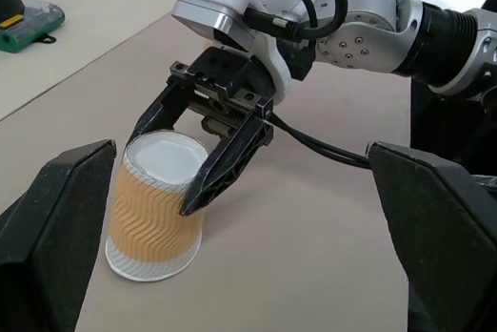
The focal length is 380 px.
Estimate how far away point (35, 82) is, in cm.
42.5
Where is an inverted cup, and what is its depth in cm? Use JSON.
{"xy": [156, 208], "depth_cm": 22.3}
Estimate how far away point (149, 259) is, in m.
0.247
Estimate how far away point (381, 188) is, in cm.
9.5
